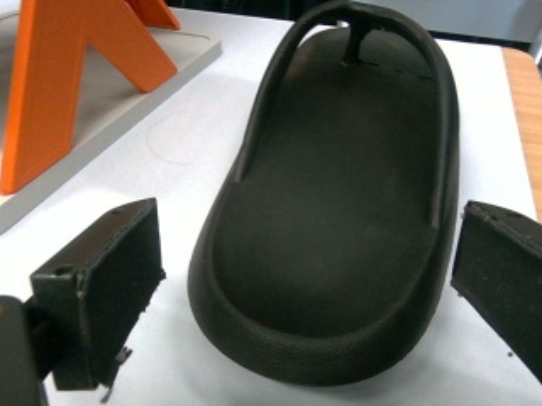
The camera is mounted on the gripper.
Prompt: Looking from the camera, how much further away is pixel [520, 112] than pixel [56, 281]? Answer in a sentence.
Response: Depth-wise, pixel [520, 112] exceeds pixel [56, 281] by 8.8 inches.

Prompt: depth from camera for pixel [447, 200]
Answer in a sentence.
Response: The distance from the camera to pixel [447, 200] is 5.6 inches.

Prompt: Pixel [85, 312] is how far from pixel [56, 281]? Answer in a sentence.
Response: The vector from pixel [56, 281] to pixel [85, 312] has a length of 0.3 inches.

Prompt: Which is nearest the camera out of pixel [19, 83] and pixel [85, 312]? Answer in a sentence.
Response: Depth-wise, of pixel [19, 83] and pixel [85, 312], the nearer is pixel [85, 312].

